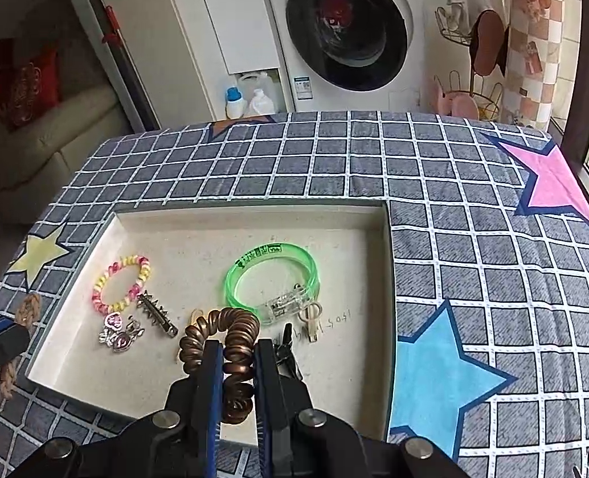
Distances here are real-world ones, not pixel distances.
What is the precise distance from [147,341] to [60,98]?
5.182ft

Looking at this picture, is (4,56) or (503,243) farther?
(4,56)

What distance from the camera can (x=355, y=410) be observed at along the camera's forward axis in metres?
0.21

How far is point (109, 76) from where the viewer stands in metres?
1.16

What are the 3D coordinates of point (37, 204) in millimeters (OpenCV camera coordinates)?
(-989, -155, 1100)

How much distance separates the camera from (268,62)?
1.38m

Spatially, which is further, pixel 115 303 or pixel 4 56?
pixel 4 56

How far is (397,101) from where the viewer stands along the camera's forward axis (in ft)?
4.46

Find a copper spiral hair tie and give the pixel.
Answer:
[221, 336]

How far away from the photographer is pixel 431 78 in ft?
4.11

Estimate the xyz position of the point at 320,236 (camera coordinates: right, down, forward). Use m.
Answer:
(0.024, -0.002, 0.326)

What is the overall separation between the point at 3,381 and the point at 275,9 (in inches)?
56.82

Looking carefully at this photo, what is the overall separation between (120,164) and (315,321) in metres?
0.42

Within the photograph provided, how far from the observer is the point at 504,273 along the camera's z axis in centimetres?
27.2

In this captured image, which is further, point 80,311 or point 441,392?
point 80,311

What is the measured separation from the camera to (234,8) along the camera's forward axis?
119.5 cm

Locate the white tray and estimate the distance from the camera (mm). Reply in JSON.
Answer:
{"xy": [244, 216], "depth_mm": 336}

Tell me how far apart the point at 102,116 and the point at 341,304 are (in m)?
1.31

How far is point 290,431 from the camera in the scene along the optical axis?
0.231ft
